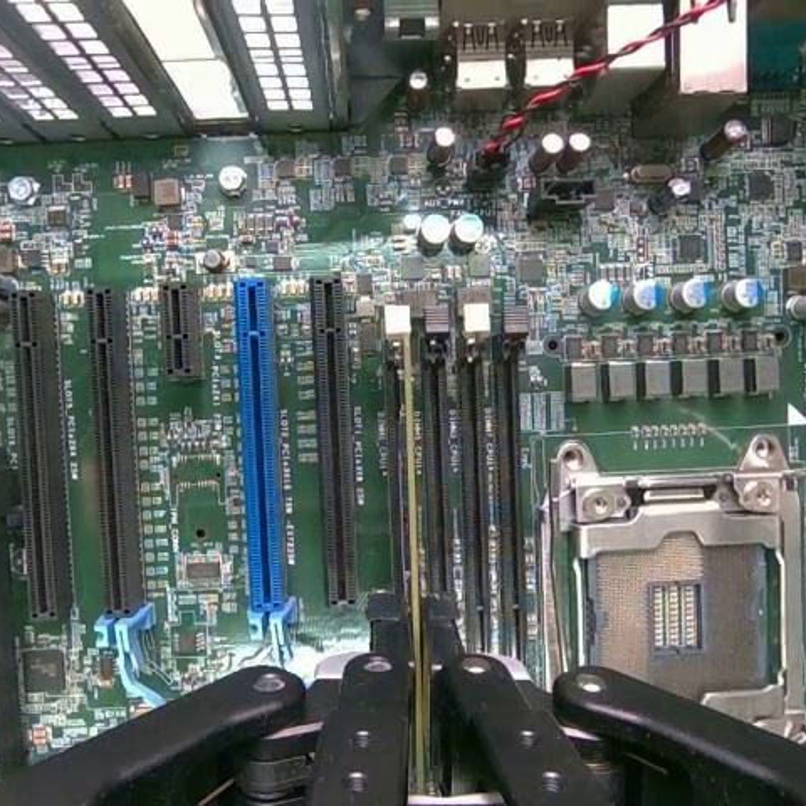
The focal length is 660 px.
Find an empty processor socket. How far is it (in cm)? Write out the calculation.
Position in the image: (675, 588)
Opposite edges: (573, 584), (801, 576)
Size in the image = sqrt((801 - 573)^2 + (584 - 576)^2) = 228 px
Real size: about 6.8 cm
Depth = focal length * real size / size in the image = 660 * 6.8 / 228 = 19.7 cm
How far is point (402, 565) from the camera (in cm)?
18.9
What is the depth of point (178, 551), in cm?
18.9
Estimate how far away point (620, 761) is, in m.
0.095
